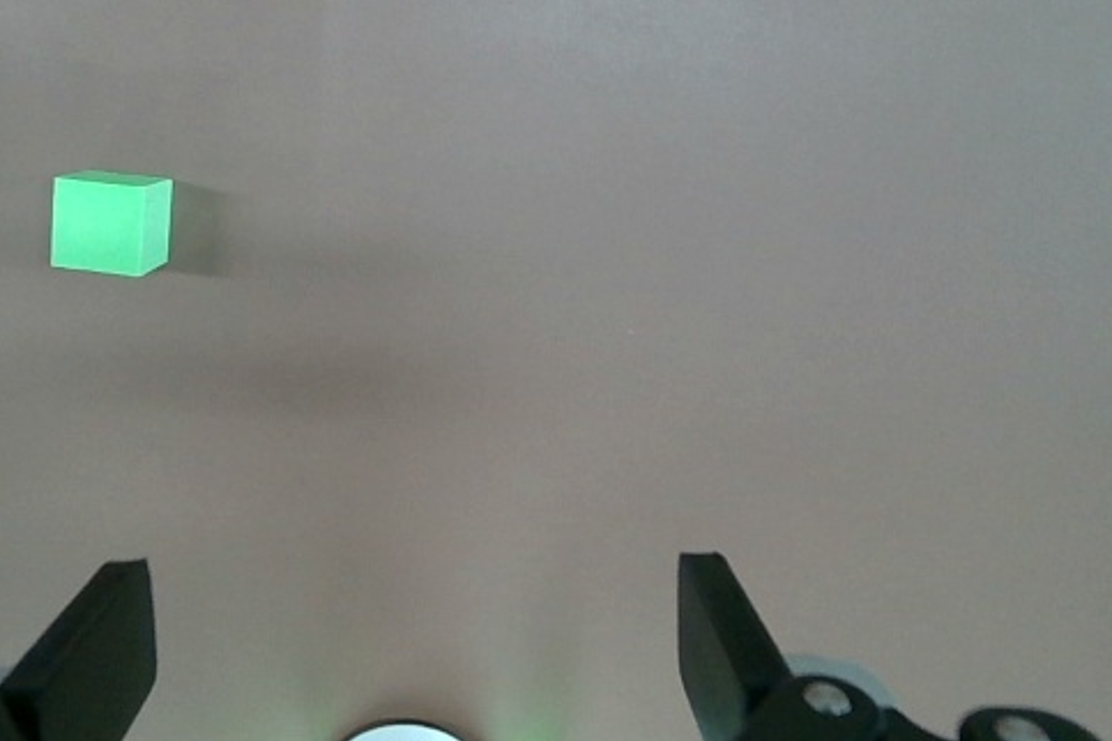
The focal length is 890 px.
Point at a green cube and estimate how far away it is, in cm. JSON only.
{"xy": [109, 219], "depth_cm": 58.6}
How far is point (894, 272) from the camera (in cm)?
66.3
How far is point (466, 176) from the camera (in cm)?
64.5
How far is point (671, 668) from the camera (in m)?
0.72
